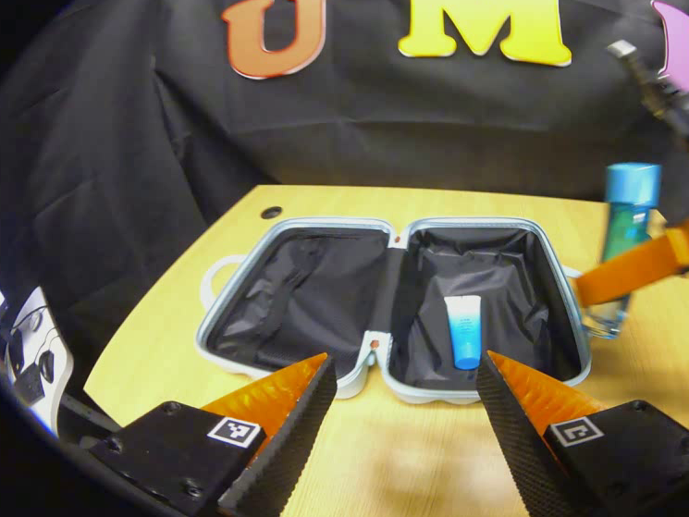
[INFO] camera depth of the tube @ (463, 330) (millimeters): 324
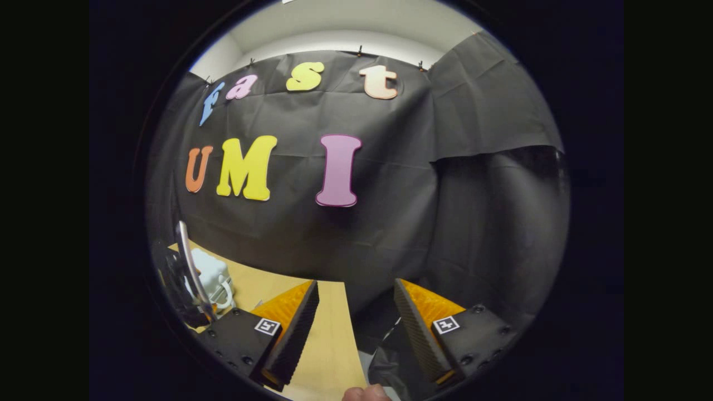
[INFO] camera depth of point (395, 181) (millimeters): 733
